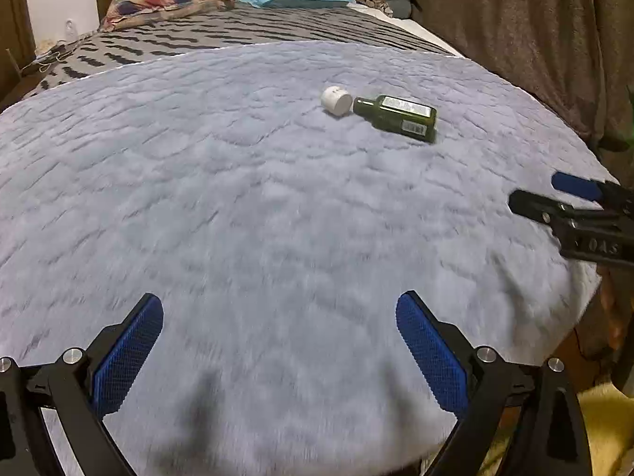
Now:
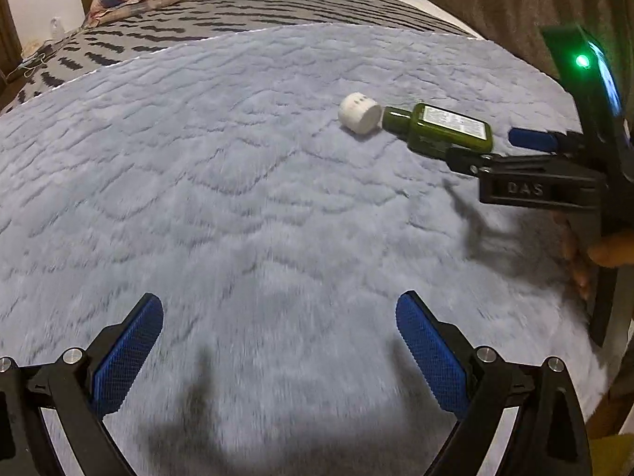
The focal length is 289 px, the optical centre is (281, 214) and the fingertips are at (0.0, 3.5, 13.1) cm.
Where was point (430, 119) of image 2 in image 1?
[388, 104]
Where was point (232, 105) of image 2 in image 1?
[244, 95]
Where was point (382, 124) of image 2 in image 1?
[353, 109]
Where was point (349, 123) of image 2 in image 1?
[328, 107]
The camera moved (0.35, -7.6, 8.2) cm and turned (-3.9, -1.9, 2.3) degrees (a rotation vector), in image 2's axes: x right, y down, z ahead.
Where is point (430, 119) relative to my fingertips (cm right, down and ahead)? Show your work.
In image 1: (388, 104)
Lens distortion: too large to triangulate
Depth ≈ 21.5 cm
Right of the camera ≈ 12.9 cm
Down from the camera ≈ -8.1 cm
Offset = (right, down, depth) - fingertips = (12.9, -8.1, 21.5) - (0.0, 3.5, 13.1) = (12.9, -11.6, 8.4) cm
Between the fingers? no
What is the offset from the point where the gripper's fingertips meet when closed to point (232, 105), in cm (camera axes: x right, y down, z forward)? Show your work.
In image 1: (244, 95)
Lens distortion: too large to triangulate
Depth ≈ 28.9 cm
Right of the camera ≈ -5.2 cm
Down from the camera ≈ -11.5 cm
Offset = (right, down, depth) - fingertips = (-5.2, -11.5, 28.9) - (0.0, 3.5, 13.1) = (-5.2, -15.0, 15.8) cm
Between the fingers? no
